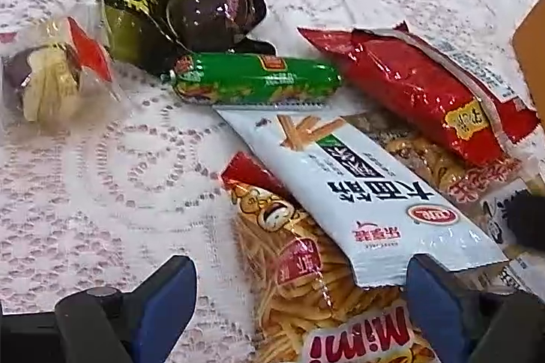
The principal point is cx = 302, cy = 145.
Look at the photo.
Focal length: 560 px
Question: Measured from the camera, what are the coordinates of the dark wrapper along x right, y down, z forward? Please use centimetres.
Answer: -5.1, -6.4, 27.1

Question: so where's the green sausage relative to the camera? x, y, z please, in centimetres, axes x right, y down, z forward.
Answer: -2.2, -2.7, 26.7

